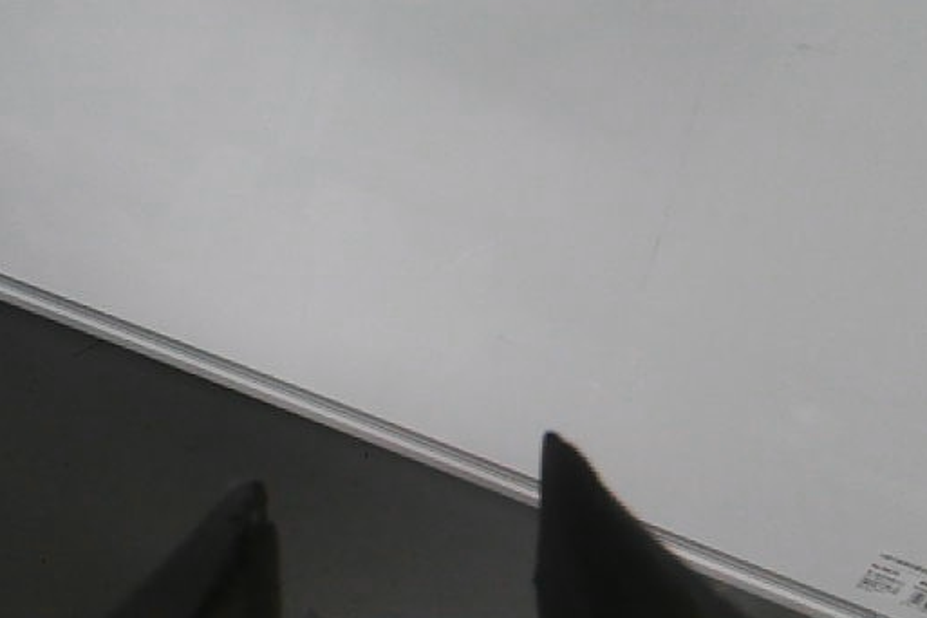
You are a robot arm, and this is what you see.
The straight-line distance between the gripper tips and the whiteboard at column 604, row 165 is 10.9 inches.
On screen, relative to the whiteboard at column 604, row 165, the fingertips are lower.
